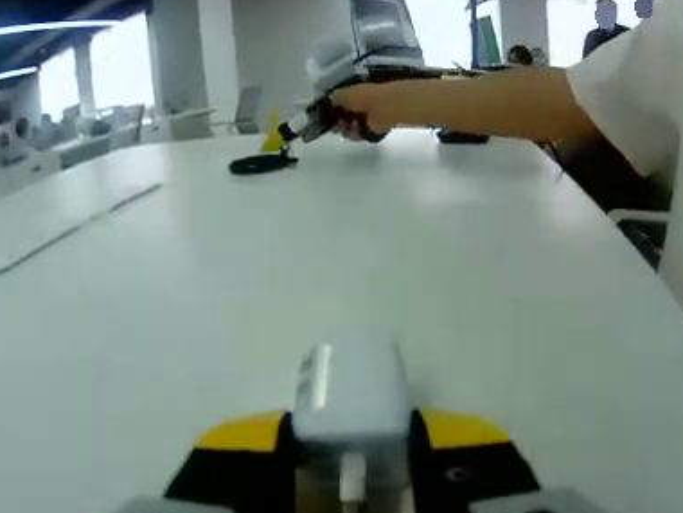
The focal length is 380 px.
Identify whichever of point (637, 283) and point (491, 512) lies farther from the camera. Answer in a sentence.
Comparing point (637, 283) with point (491, 512), the object at greater depth is point (637, 283).
Identify whichever of point (619, 362) and point (482, 153) lies farther from the camera. Answer in a sentence.
Comparing point (619, 362) with point (482, 153), the object at greater depth is point (482, 153).
Identify whichever of point (54, 94) and point (471, 24) lies farther from the camera. Answer in a sentence.
Comparing point (54, 94) with point (471, 24), the object at greater depth is point (54, 94).
